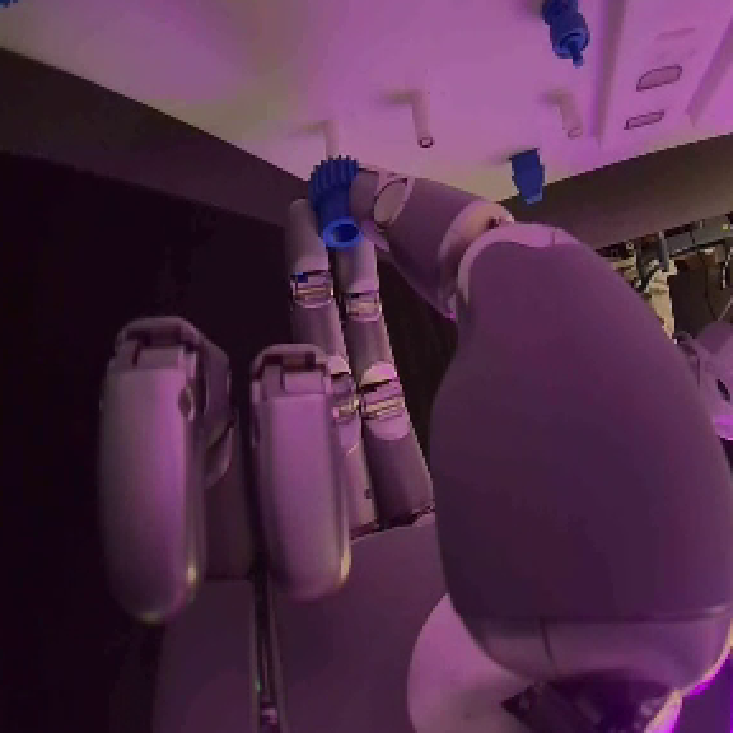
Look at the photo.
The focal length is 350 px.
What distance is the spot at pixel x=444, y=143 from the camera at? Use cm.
16.6 centimetres

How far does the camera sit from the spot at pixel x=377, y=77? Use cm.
11.6 centimetres

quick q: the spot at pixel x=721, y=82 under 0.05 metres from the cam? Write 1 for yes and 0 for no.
0

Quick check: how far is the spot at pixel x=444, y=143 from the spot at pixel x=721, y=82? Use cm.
15.9 centimetres

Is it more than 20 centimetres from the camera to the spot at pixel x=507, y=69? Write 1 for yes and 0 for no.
0

